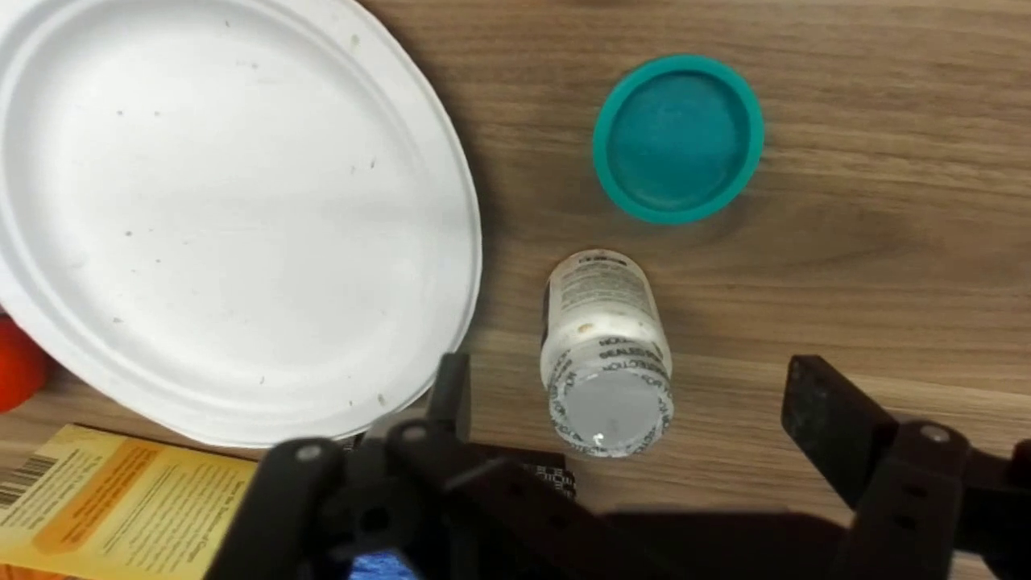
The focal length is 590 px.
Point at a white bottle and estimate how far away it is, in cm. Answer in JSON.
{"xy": [606, 365], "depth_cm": 18.3}
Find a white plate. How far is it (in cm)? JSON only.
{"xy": [242, 218], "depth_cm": 25.6}
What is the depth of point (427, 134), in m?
0.225
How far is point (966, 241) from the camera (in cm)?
24.1
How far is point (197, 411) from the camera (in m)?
0.283
